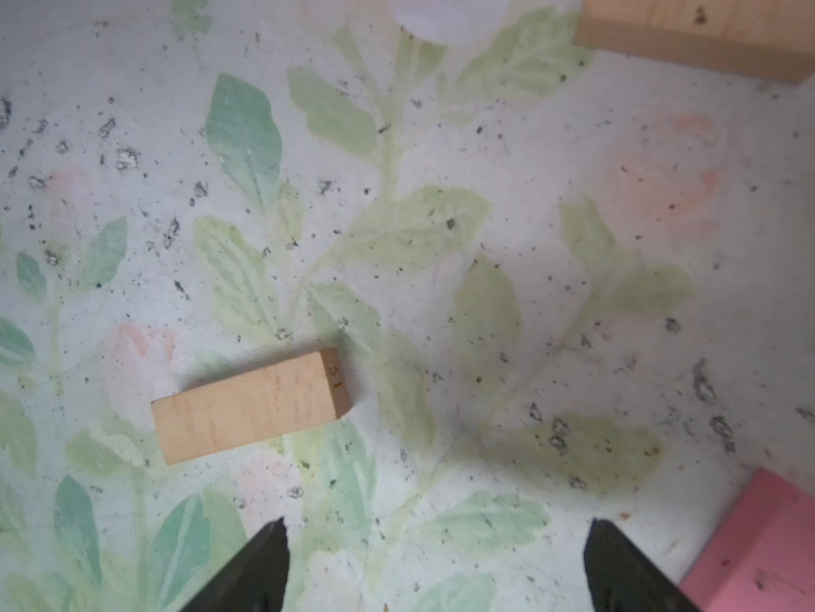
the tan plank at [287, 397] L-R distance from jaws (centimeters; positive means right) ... -5
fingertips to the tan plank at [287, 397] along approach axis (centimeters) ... 5
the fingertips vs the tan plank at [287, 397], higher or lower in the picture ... lower
